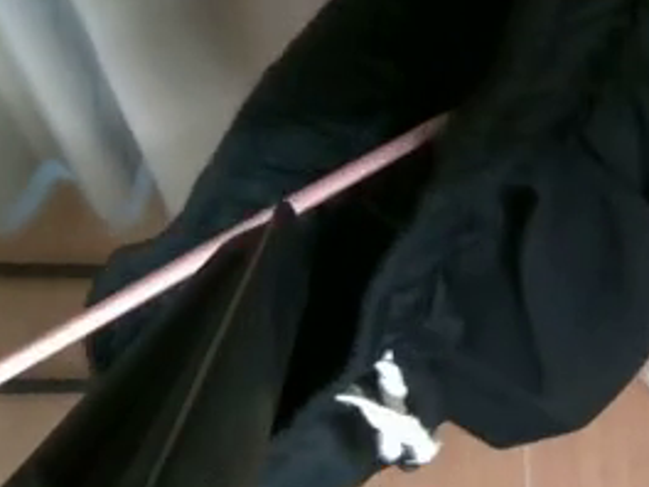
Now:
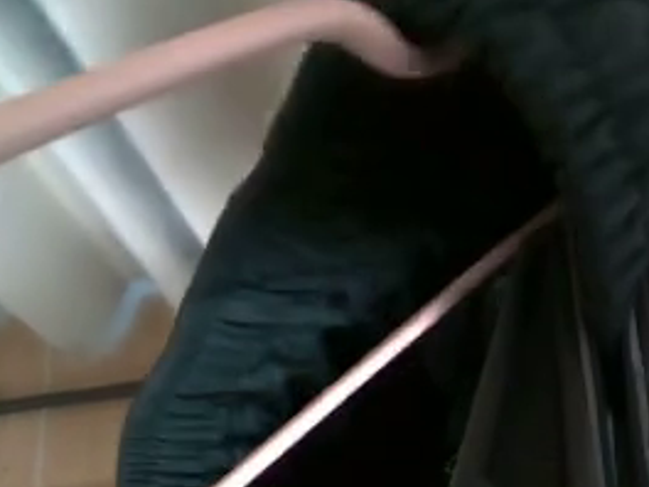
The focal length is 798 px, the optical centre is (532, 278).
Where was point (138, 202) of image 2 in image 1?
[67, 72]
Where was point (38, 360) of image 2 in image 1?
out of view
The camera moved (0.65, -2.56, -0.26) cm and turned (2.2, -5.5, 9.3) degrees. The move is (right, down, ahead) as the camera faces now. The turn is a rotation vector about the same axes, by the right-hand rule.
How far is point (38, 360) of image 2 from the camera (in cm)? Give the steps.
Same point in image 1: out of view, so can't triangulate
Depth: about 122.4 cm
